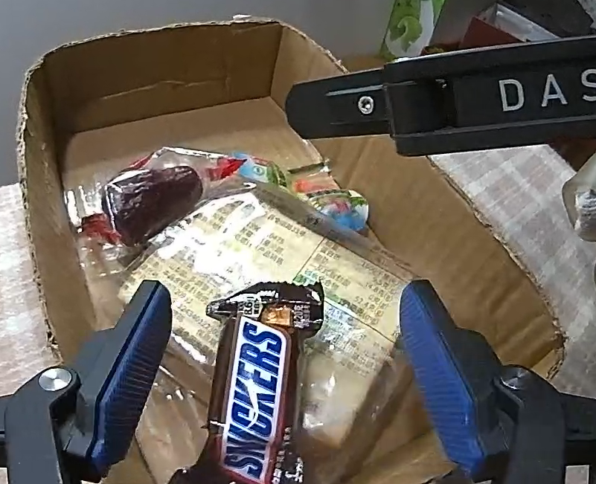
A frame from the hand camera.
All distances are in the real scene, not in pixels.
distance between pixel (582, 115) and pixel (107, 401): 10.2 cm.
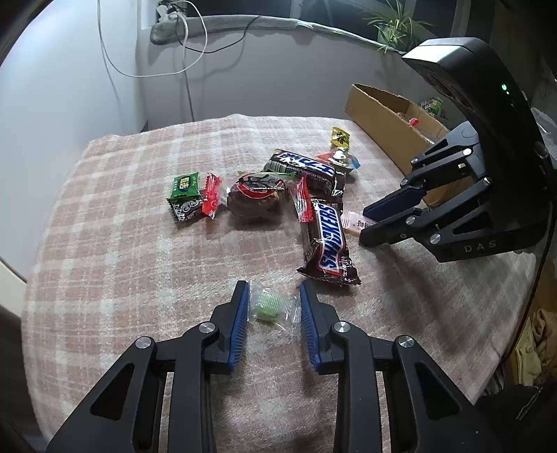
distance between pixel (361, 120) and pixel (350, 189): 17.8 cm.
